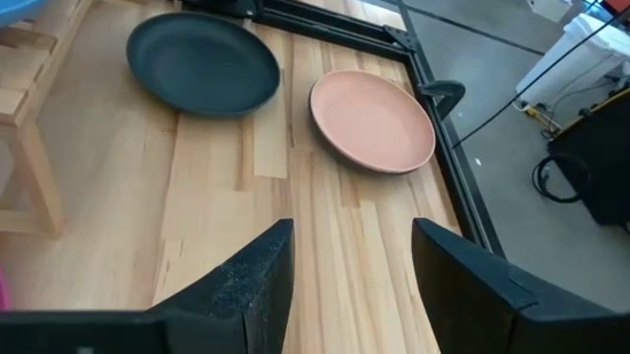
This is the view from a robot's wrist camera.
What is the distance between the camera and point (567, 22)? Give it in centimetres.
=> 395.8
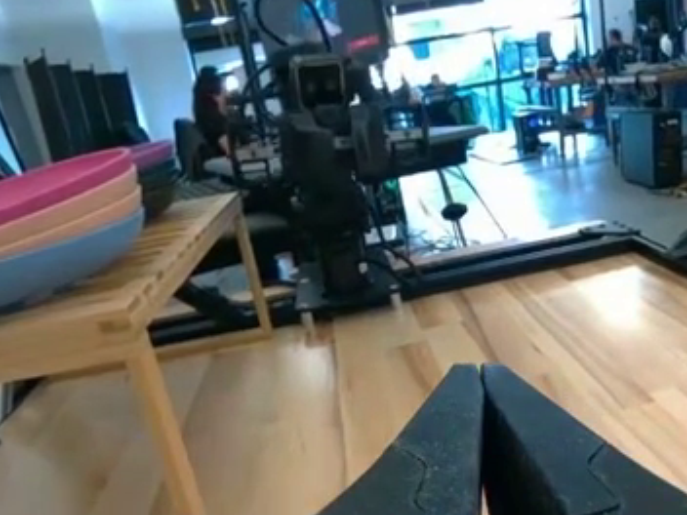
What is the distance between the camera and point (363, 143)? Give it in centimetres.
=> 57.6
